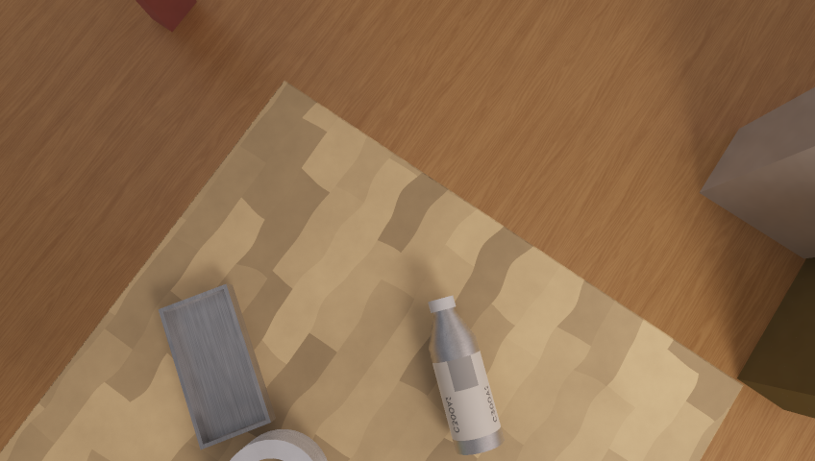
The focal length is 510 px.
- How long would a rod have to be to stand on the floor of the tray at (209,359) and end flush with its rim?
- 1.7 centimeters
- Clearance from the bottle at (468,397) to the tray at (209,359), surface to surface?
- 19.4 centimeters
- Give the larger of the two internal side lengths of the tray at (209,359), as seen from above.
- 15.8 centimeters
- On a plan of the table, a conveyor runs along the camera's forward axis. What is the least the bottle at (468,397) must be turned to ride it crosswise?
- 75 degrees
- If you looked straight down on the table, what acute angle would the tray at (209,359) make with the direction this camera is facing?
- 16 degrees
